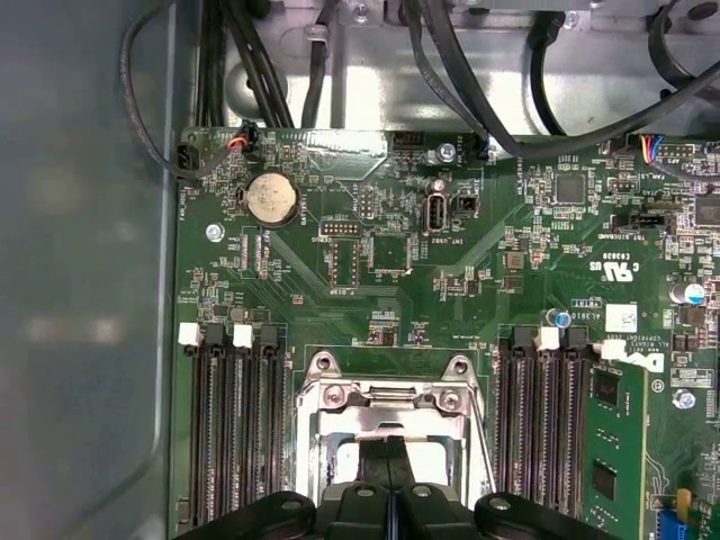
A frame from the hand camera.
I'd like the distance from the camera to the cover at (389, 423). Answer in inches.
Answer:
Estimated at 6.9 inches.
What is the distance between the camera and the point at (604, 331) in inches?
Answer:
I'd say 7.2 inches.
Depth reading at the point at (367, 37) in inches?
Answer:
Roughly 7.8 inches.
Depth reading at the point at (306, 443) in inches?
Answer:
I'd estimate 7.1 inches.
